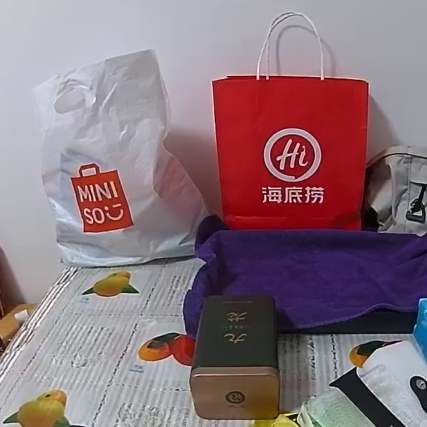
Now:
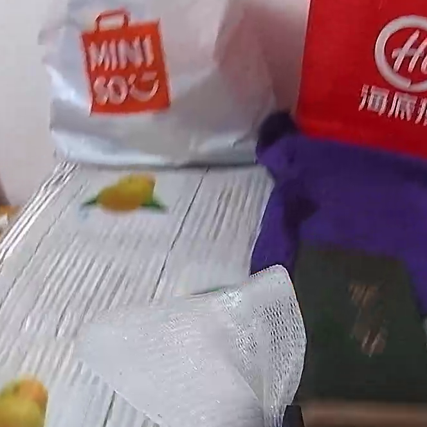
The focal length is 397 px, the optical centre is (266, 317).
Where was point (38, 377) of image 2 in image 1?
[61, 389]
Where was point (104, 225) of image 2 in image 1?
[99, 304]
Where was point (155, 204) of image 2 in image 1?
[131, 288]
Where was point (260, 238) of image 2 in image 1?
[186, 298]
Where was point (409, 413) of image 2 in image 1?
[253, 370]
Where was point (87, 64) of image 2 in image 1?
[77, 199]
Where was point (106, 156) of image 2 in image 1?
[97, 260]
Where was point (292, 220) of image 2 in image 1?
[211, 287]
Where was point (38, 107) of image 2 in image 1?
[47, 225]
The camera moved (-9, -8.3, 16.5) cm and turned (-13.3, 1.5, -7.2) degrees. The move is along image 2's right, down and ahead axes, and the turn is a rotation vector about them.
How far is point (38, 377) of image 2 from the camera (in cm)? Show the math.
Match in image 1: (61, 389)
Lens distortion: too large to triangulate
Depth by eye ≈ 23.4 cm
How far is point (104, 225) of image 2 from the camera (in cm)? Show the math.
Match in image 1: (99, 304)
Lens distortion: too large to triangulate
Depth by eye ≈ 33.2 cm
